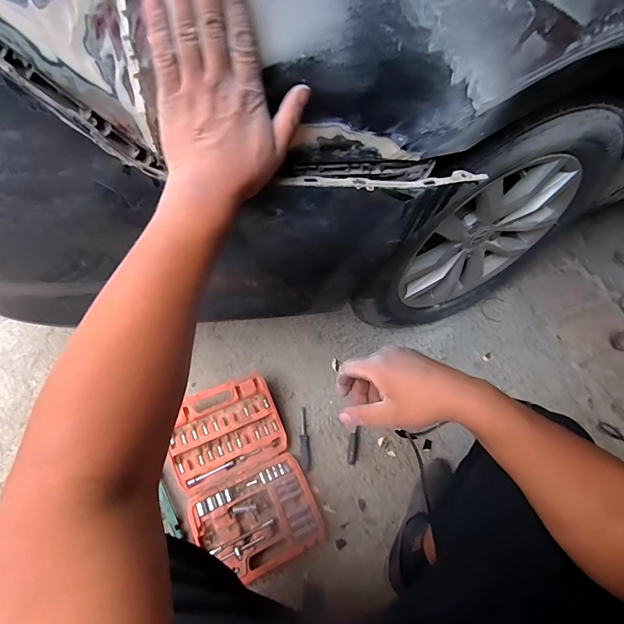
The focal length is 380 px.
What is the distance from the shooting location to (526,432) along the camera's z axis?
0.379 metres

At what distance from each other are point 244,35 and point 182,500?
833mm

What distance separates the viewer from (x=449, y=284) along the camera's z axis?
959mm

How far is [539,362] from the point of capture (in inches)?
41.79

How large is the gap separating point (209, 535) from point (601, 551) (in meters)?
0.691

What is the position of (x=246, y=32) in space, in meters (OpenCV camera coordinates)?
(-0.054, -0.232, 0.318)

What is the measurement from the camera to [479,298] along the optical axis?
1.133m

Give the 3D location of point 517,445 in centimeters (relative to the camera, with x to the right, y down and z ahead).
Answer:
(20.5, 13.3, 38.2)

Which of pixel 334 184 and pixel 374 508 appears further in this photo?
pixel 374 508

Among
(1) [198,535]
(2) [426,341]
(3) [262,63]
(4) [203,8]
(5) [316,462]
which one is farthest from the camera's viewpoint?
(2) [426,341]

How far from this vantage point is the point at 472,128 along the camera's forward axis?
1.534ft

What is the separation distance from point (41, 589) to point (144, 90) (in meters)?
0.366

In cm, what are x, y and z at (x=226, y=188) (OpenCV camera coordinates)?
(-7.6, -11.0, 34.1)

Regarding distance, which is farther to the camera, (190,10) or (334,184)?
(334,184)

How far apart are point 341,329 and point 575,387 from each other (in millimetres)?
648

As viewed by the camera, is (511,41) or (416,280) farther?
(416,280)

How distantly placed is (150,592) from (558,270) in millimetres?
1363

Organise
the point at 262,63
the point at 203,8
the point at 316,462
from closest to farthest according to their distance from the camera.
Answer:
the point at 203,8 < the point at 262,63 < the point at 316,462

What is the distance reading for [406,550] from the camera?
0.742 meters

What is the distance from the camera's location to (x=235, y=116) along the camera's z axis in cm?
33.4

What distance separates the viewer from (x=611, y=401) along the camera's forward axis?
3.293 feet

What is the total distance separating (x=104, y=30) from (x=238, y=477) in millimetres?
794

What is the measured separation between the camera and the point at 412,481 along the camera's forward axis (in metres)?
0.891
